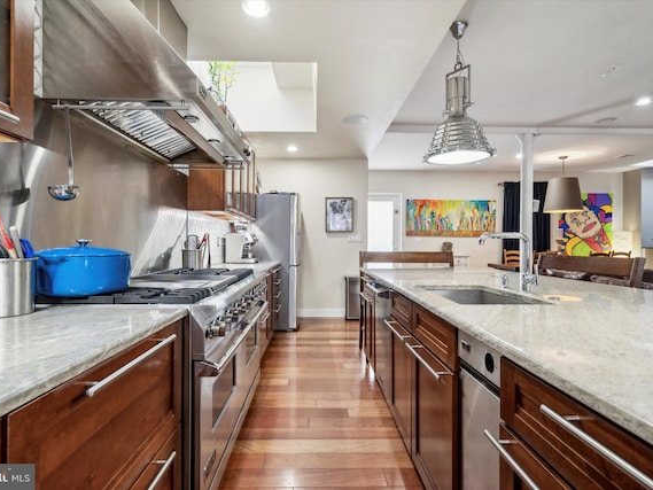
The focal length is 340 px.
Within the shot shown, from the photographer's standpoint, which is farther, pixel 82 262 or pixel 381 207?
pixel 381 207

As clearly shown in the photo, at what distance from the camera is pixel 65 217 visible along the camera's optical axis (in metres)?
1.43

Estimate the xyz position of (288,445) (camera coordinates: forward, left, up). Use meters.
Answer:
(1.86, 0.21, -1.09)

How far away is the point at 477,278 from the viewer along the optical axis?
2.26m

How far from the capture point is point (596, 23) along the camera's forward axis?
94.9 inches

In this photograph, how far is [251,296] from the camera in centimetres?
215

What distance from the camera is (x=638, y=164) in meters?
6.75

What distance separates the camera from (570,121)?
433 cm

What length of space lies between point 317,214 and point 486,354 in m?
4.39

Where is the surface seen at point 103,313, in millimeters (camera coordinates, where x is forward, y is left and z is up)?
(1023, 666, -206)

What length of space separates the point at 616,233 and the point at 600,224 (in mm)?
416

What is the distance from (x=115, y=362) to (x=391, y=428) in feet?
5.76

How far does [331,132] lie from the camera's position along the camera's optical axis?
12.9ft

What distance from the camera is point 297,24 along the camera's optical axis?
2000 millimetres

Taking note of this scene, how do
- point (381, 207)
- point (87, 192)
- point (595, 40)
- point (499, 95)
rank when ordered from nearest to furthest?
point (87, 192) < point (595, 40) < point (499, 95) < point (381, 207)

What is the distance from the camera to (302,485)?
5.12 ft

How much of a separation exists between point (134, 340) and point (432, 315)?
39.7 inches

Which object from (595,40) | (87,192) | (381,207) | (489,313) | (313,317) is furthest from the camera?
(381,207)

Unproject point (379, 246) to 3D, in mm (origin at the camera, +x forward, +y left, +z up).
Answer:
(7193, -1096, -24)

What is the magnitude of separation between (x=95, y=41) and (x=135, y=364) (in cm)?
117

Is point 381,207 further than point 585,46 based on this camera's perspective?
Yes

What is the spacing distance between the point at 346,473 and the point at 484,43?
9.93ft

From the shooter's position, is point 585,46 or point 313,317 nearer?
point 585,46
